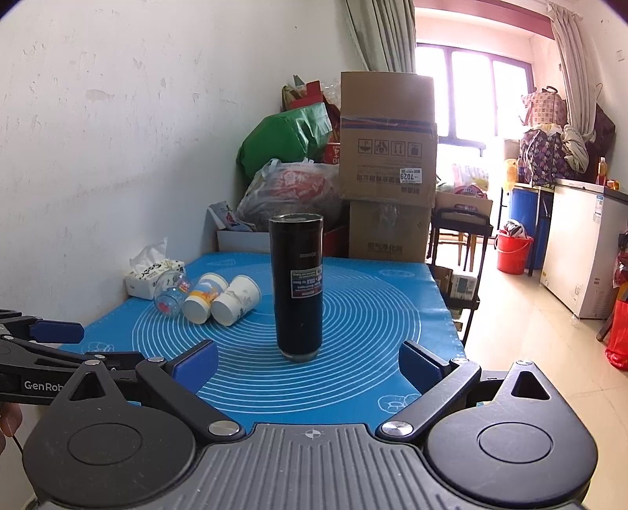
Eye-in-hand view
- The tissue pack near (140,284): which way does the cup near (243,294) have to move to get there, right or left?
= left
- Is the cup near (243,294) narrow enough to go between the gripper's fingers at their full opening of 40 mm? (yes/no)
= no
